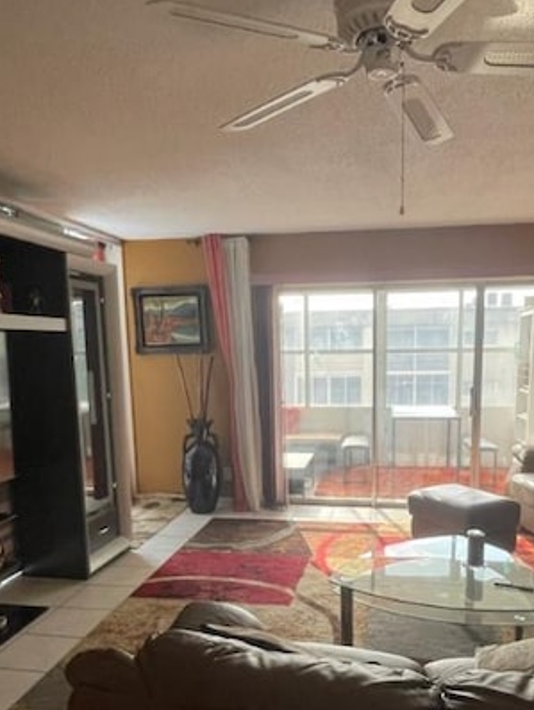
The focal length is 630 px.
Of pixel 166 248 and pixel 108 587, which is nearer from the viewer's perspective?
pixel 108 587

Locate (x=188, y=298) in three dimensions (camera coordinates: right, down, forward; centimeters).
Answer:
(-66, -44, 562)

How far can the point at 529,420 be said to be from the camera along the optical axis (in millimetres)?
5200

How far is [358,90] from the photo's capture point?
2410mm

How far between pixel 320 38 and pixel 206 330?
407 centimetres

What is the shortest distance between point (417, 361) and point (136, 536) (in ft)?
9.16

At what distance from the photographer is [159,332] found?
5.71 m

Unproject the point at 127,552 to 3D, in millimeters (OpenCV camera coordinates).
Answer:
(-971, 1408, 4286)

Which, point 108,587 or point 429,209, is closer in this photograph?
point 108,587

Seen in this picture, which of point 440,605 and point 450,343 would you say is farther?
point 450,343

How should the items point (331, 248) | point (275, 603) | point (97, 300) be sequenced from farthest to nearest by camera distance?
point (331, 248), point (97, 300), point (275, 603)

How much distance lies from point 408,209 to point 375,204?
31cm

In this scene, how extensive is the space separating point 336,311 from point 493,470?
202 centimetres

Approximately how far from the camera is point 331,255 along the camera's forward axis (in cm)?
537

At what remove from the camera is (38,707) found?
2.37 m

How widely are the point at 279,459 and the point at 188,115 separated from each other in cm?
341

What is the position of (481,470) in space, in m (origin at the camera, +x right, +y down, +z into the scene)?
(1.94, 1.06, 5.43)

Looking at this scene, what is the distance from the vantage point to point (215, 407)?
5.70 metres

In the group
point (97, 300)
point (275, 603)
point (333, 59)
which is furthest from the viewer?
point (97, 300)

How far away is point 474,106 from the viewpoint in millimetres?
2552

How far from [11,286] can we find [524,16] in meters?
3.01

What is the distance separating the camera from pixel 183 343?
5.65m

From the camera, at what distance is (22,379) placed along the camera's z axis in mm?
3868
